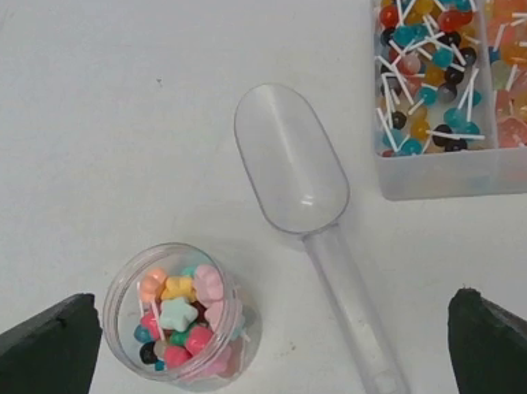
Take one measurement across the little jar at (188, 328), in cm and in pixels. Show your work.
Actual span ≈ 9.8 cm
Edge pixels: (121, 271), (240, 372)
Span in the image = sqrt((240 - 121)^2 + (372 - 271)^2) = 156 px
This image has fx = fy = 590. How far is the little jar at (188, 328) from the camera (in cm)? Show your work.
Depth = focal length * actual span / span in the image = 590 * 9.8 / 156 = 37.1 cm
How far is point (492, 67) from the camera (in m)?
0.395
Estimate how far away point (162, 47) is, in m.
0.525
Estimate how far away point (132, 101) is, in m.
0.508
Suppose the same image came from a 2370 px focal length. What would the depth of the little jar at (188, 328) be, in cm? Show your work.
Depth = focal length * actual span / span in the image = 2370 * 9.8 / 156 = 148.9 cm
